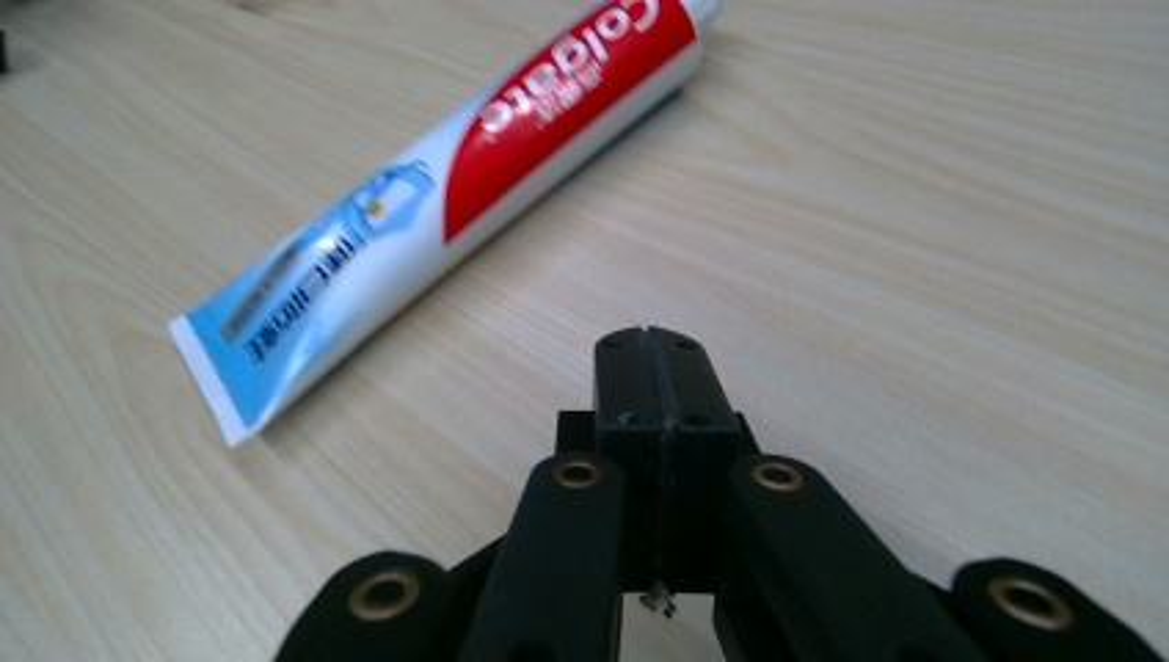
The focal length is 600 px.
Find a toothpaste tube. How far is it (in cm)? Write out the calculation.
Location: (260, 340)
Edges: (416, 144), (486, 239)
Apparent size = √((486 - 416)² + (239 - 144)²) = 118 px
Physical size ≈ 3.5 cm
Depth = focal length × physical size / apparent size = 600 × 3.5 / 118 = 17.8 cm
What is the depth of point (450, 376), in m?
0.166
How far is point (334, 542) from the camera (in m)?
0.144
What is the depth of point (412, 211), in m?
0.167
